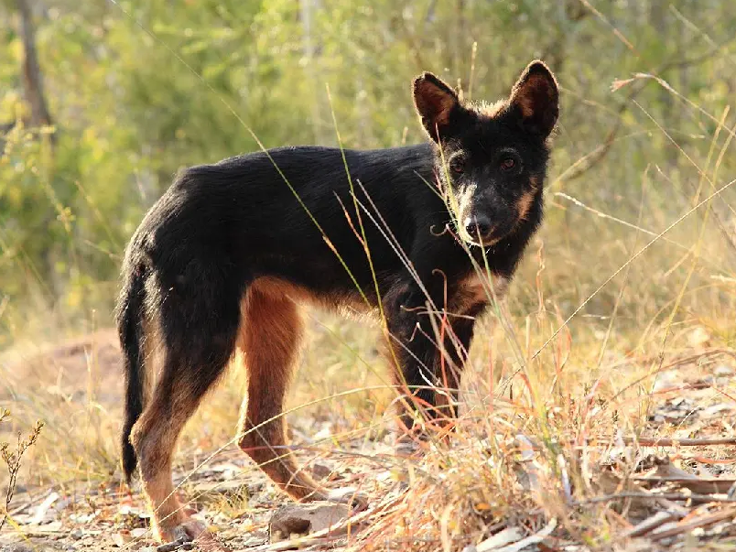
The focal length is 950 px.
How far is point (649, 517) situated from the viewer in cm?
284

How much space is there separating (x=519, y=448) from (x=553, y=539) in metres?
0.37

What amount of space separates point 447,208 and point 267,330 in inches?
54.1

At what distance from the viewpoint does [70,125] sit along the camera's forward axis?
20.3 meters

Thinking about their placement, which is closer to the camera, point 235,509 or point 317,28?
point 235,509

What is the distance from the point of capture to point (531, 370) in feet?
10.7

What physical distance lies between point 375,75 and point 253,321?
4776 mm

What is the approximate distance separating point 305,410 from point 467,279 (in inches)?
87.5

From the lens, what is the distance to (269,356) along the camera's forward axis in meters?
5.21

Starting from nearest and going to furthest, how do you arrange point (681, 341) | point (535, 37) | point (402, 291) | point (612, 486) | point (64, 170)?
point (612, 486) < point (402, 291) < point (681, 341) < point (535, 37) < point (64, 170)

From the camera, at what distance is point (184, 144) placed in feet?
48.6

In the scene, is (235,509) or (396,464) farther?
(235,509)

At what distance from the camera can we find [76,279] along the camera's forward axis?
38.1 ft

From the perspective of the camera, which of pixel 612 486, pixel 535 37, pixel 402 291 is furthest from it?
pixel 535 37

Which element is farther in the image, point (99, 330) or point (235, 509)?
point (99, 330)

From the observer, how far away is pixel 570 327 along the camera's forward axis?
284 inches

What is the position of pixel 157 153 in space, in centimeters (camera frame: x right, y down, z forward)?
(-335, -196, 1512)

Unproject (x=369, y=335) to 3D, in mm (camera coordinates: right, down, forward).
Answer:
(11, 486, 7737)

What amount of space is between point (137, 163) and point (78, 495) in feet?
30.8

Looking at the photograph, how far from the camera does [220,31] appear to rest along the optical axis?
11.8 m

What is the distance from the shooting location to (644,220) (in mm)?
7459

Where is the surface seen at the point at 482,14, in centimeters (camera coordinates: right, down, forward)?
(110, -251, 910)

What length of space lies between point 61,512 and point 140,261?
1.46 metres
